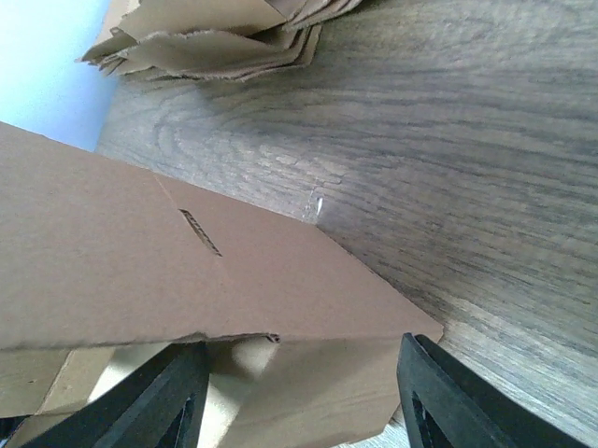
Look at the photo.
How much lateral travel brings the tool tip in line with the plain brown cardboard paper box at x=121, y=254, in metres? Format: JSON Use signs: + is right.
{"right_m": -0.044}
